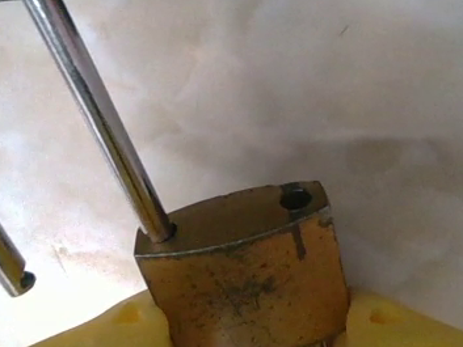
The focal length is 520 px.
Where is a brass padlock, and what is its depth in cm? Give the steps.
Position in the image: (247, 284)
Edge pixels: (154, 300), (338, 252)
Size in pixels = sqrt((338 - 154)^2 + (300 - 252)^2) = 190 px
Physical size: about 3.0 cm
Depth = focal length * physical size / size in pixels = 520 * 3.0 / 190 = 8.2 cm
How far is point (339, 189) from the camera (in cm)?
9.5
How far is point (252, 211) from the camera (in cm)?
8.5
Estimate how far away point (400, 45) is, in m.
0.09
